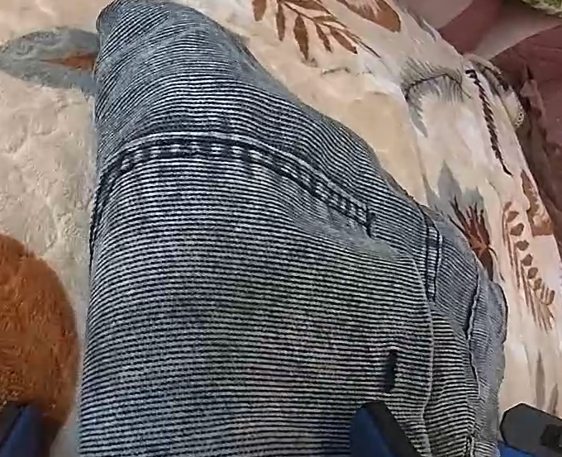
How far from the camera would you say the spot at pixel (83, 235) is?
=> ~14.2 cm
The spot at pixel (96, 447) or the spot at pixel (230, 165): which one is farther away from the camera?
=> The spot at pixel (230, 165)
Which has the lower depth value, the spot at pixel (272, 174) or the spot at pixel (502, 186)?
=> The spot at pixel (272, 174)
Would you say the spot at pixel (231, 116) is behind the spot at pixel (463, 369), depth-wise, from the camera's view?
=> No
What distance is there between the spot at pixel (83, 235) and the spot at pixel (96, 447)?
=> ~7.2 cm
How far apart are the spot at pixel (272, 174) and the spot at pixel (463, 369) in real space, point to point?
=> ~9.1 cm
